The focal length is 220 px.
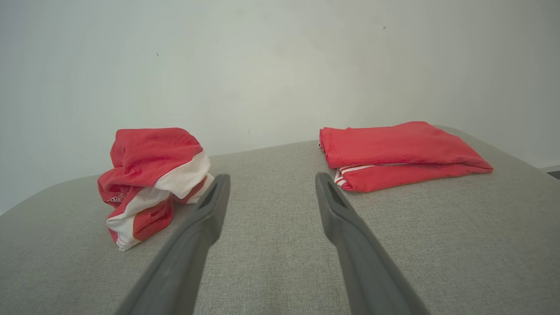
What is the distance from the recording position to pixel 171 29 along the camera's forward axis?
523 mm

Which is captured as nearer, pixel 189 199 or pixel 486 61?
pixel 189 199

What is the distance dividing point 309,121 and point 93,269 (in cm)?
54.8

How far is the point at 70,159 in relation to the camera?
695 mm

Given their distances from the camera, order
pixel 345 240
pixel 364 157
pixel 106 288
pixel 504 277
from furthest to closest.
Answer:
pixel 364 157 > pixel 106 288 > pixel 504 277 > pixel 345 240

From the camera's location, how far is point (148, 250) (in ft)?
0.831

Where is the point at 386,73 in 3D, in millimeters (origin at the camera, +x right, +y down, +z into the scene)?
(275, -261, 547)

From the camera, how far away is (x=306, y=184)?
1.027 feet

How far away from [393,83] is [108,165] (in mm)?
909

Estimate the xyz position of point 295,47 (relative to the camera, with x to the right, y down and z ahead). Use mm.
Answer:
(35, -317, 532)

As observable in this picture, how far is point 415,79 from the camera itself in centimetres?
55.0

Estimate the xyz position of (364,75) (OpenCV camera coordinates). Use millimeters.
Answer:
(218, -257, 552)

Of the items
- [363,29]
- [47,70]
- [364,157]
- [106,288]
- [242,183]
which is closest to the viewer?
[106,288]

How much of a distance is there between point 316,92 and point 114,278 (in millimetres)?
560

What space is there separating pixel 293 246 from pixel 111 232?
24.0cm

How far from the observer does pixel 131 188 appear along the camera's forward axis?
249mm

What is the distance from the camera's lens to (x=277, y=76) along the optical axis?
1.846ft

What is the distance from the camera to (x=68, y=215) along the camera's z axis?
35.4 cm

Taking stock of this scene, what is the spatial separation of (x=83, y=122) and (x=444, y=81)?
3.445 feet

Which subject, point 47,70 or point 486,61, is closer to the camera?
point 486,61

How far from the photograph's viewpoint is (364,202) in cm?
26.2

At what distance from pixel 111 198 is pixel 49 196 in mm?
349

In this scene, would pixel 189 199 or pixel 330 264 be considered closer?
pixel 330 264
